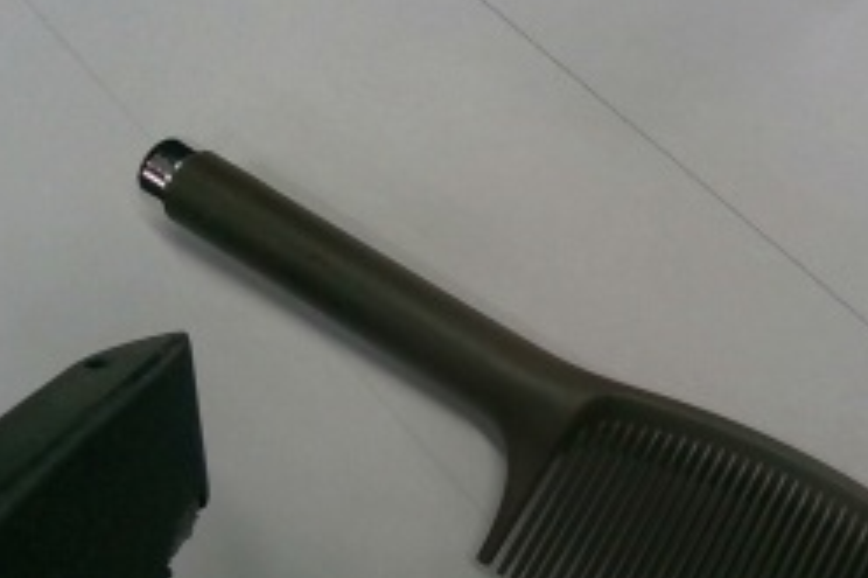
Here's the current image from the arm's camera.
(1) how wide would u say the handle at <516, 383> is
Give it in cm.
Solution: 1.8 cm
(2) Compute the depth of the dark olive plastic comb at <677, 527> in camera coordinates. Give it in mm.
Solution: 155 mm
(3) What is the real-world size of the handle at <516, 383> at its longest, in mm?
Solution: 111 mm
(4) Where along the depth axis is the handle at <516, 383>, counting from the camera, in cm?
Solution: 16.0 cm
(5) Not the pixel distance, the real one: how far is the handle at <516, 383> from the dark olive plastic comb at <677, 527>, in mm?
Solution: 44 mm
